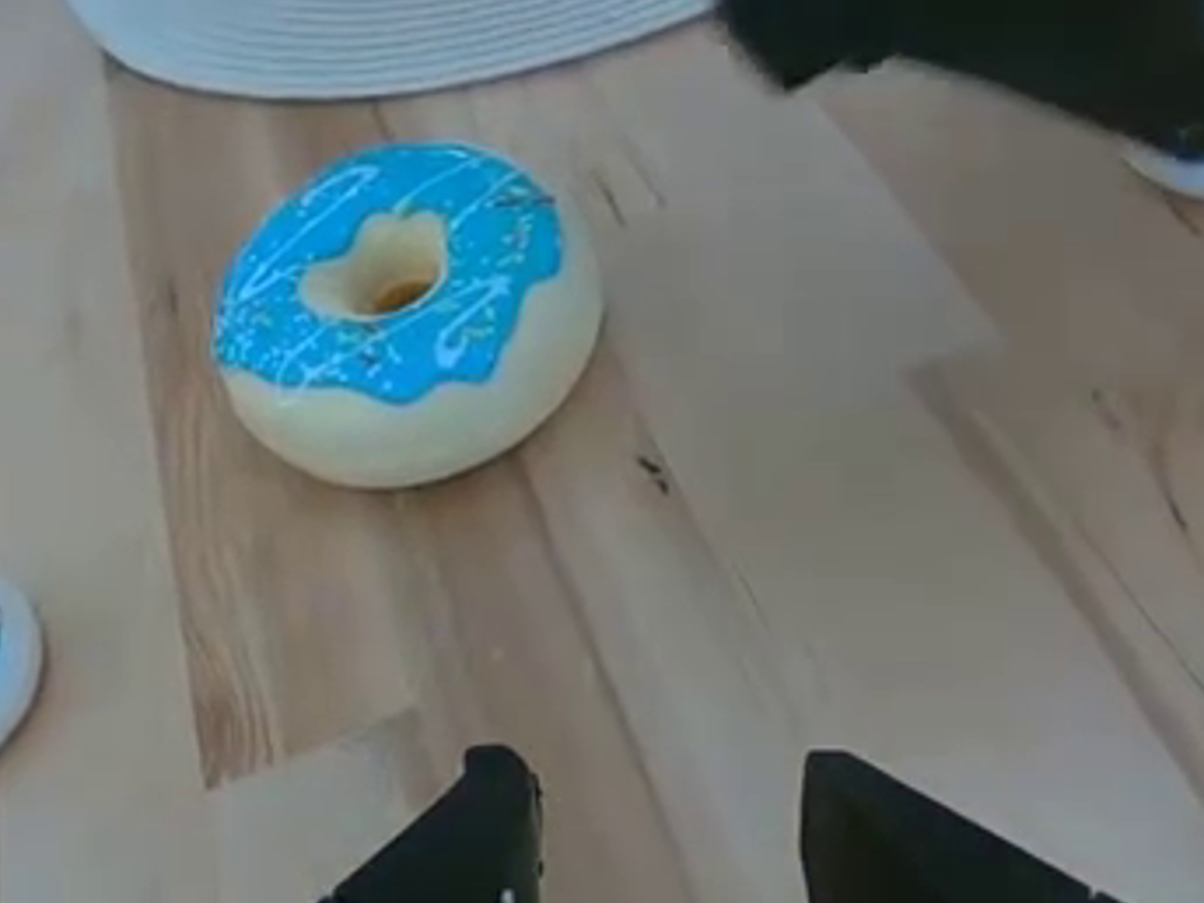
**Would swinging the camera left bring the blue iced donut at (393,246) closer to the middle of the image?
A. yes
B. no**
A

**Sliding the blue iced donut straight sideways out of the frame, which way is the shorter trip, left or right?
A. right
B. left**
B

